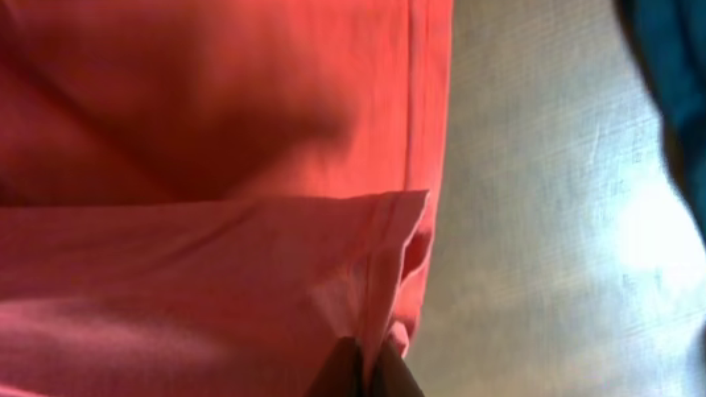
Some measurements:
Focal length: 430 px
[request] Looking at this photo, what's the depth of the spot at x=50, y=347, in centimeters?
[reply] I'd say 19.6 centimeters.
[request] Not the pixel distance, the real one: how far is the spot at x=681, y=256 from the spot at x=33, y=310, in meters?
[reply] Somewhere around 0.276 meters.
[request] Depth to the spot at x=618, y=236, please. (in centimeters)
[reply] Looks like 17.1 centimeters.
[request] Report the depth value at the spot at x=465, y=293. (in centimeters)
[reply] Estimated at 19.1 centimeters.
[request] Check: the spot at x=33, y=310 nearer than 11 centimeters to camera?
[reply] no
